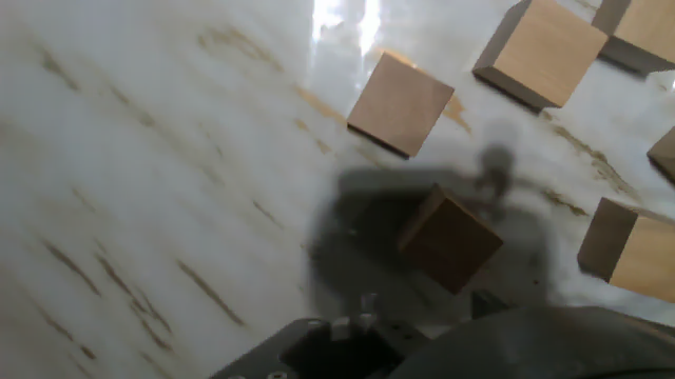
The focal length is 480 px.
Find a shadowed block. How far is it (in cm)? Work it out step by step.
Location: (448, 242)
Opposite edges: (423, 268), (470, 212)
Size in pixels = √((470 − 423)² + (268 − 212)²) = 73 px
True size ≈ 5.6 cm
Distance = focal length × true size ÷ size in pixels = 480 × 5.6 ÷ 73 = 36.8 cm
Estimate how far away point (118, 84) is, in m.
0.410
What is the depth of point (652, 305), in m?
0.438
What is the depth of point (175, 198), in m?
0.428
